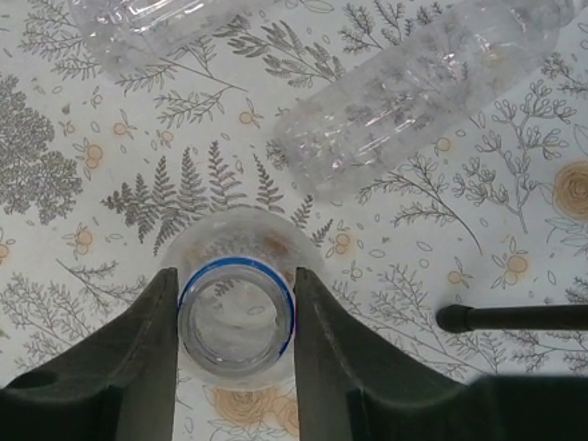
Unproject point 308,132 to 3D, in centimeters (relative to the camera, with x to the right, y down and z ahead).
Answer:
(0.9, -6.0, 36.0)

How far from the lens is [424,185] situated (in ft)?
1.191

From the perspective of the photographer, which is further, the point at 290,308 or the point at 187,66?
the point at 187,66

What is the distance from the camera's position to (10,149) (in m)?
0.352

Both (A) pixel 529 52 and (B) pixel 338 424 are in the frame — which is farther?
(A) pixel 529 52

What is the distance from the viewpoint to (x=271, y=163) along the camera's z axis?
359 mm

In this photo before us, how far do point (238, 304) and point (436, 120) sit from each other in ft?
0.836

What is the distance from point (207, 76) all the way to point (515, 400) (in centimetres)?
34.9

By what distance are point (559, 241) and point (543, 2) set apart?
0.153 meters

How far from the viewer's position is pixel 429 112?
363 mm

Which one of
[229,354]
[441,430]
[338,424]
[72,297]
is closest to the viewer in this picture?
[441,430]

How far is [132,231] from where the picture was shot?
35.5 centimetres

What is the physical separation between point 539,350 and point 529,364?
0.011 m

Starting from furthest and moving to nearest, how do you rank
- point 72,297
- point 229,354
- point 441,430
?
point 72,297, point 229,354, point 441,430

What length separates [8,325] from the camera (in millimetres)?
351

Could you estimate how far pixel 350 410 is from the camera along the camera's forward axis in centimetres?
7.1

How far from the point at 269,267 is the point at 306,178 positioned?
0.210 meters

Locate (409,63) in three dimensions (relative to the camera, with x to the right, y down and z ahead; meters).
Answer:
(0.078, -0.106, 0.362)

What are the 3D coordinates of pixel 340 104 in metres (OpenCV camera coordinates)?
(0.031, -0.079, 0.361)

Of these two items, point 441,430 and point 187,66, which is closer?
point 441,430

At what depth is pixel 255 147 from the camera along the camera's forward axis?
1.178ft

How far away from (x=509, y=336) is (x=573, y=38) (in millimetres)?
205

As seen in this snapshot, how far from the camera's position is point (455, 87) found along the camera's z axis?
1.193 ft
